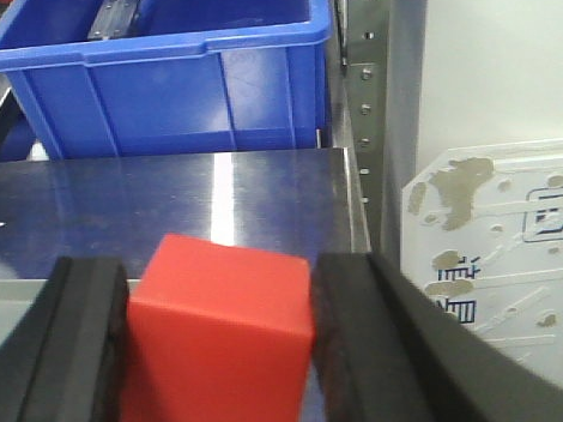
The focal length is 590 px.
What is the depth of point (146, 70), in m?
0.58
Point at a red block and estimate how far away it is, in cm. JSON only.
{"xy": [218, 327], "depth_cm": 9.9}
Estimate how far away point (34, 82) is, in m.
0.60
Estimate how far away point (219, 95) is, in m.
0.60
